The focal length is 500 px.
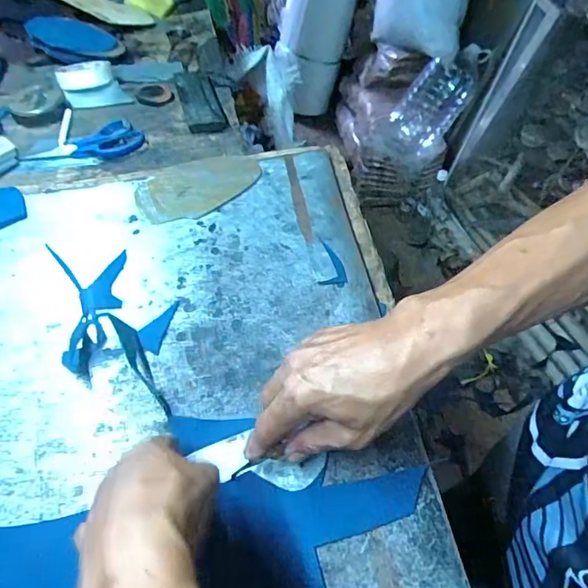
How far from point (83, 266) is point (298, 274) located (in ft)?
0.731

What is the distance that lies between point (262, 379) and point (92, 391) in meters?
0.146

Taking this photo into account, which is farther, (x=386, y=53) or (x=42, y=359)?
(x=386, y=53)

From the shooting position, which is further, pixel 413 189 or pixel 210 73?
pixel 413 189

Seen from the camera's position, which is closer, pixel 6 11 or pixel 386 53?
pixel 6 11

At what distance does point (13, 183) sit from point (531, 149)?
167.0cm

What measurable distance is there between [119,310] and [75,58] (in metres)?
0.604

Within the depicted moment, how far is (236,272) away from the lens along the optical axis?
1.653ft

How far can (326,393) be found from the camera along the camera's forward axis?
30.6 cm

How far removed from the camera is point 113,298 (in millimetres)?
483

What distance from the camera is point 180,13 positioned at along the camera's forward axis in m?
0.988

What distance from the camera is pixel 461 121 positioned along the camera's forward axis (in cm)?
176.6

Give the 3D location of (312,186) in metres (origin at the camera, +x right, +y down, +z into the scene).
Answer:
(0.021, -0.124, 0.576)

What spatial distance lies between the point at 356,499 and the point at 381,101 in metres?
1.856

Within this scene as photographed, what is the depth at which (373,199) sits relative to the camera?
6.170 ft

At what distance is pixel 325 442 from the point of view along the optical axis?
0.331 meters

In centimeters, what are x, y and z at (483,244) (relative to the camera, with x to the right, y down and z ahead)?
(67.6, -17.5, 177.1)

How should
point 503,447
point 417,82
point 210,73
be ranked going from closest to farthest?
point 503,447, point 210,73, point 417,82

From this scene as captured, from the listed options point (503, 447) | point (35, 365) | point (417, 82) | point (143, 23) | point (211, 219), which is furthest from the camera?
point (417, 82)

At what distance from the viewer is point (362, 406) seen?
30.0 cm

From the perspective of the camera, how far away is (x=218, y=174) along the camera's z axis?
0.588 meters

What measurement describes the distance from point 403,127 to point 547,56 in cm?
49.3

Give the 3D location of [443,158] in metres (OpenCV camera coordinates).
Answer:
(0.538, -0.490, 1.795)
